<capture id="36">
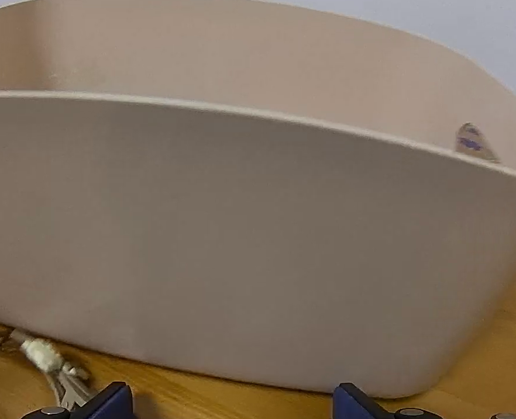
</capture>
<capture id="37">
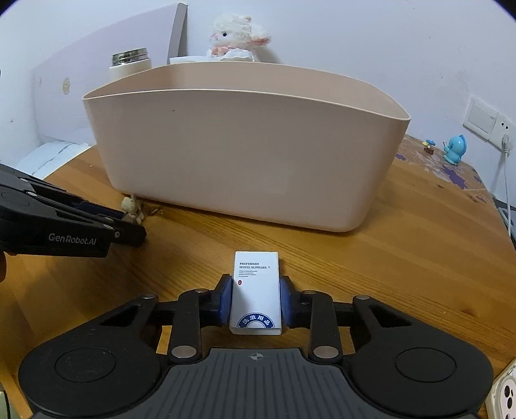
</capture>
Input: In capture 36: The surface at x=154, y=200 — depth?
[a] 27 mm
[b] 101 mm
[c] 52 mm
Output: b
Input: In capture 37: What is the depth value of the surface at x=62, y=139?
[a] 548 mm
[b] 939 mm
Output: b
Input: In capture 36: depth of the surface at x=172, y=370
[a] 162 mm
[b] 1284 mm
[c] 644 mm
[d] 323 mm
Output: a
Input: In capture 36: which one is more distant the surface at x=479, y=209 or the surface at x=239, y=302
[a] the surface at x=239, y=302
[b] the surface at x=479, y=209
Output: a
